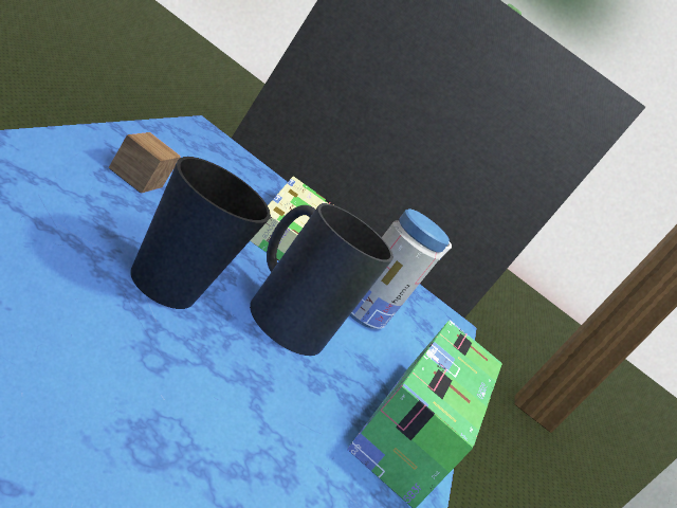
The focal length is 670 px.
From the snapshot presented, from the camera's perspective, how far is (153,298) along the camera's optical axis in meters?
0.531

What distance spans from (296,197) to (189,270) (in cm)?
32.2

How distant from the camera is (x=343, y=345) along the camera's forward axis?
0.666 meters

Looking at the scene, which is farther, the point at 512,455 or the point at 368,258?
the point at 512,455

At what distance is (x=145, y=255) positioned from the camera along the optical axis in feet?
1.723

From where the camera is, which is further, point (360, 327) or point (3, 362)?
point (360, 327)

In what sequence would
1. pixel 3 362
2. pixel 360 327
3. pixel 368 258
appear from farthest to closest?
pixel 360 327 > pixel 368 258 > pixel 3 362

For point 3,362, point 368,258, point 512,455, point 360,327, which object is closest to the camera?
point 3,362

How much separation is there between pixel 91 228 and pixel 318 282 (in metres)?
0.196

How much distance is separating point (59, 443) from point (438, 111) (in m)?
0.885

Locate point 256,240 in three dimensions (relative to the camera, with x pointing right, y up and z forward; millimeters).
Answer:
(-89, 14, 732)

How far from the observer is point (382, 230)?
3.903 feet

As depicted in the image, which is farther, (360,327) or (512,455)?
(512,455)

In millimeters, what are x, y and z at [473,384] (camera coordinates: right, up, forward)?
(118, -114, 585)

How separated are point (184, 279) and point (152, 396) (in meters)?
0.109

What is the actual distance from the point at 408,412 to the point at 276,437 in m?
0.100

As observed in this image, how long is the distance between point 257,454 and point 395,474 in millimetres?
118

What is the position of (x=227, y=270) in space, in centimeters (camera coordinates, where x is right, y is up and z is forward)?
(-10.7, -1.6, 64.8)

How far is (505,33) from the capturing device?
3.498 ft

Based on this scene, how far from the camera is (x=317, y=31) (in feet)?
3.735

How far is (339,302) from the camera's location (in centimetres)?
58.0

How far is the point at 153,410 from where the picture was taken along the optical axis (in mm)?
433

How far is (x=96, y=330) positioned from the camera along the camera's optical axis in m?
0.462
